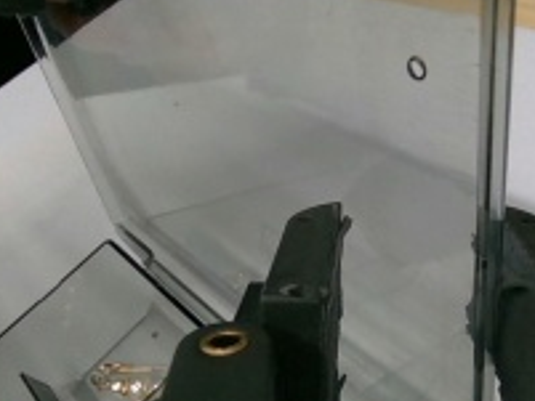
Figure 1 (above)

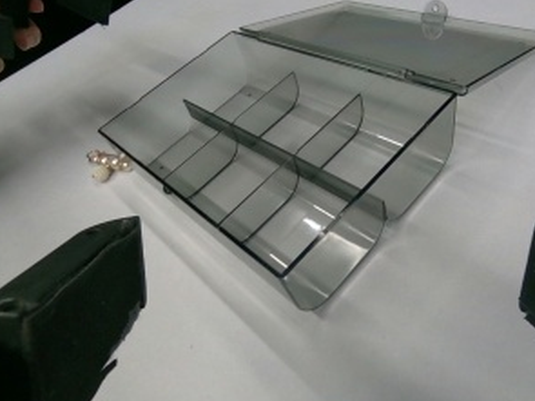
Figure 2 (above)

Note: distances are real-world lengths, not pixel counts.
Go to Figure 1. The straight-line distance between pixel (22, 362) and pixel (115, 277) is 4.8cm.
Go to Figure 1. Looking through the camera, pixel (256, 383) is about 6.0cm away.
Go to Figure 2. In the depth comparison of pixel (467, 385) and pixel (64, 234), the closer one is pixel (467, 385).
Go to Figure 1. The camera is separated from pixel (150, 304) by 27.4cm.
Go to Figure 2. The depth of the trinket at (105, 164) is 30.9cm.
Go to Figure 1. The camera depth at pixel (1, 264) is 35.3cm.
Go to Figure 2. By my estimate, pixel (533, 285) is 7.7cm from the camera.
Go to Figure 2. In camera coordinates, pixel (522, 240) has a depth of 17.3cm.
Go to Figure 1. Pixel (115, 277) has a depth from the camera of 25.6cm.
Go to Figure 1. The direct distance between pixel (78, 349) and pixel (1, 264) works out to 12.0cm.
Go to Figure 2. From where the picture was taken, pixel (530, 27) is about 26.3cm away.
